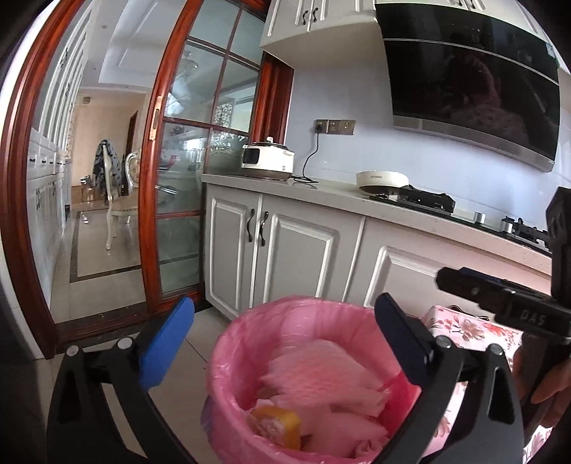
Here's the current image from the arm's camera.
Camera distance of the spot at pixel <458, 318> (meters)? 0.363m
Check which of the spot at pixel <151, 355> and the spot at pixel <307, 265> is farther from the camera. the spot at pixel <307, 265>
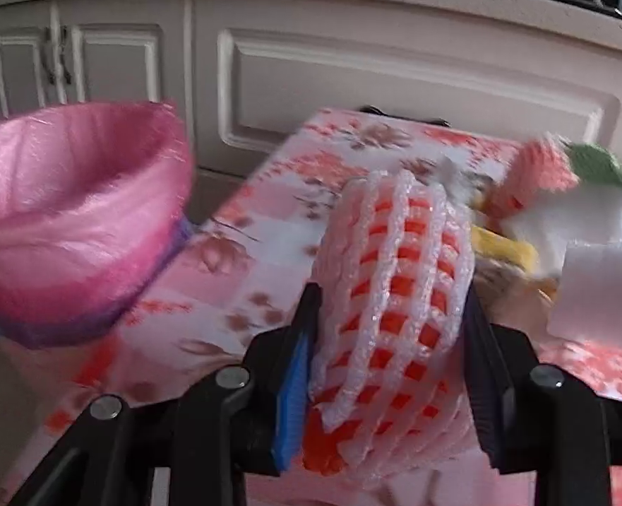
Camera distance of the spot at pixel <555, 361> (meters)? 0.245m
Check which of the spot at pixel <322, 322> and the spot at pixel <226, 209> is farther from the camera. the spot at pixel <226, 209>
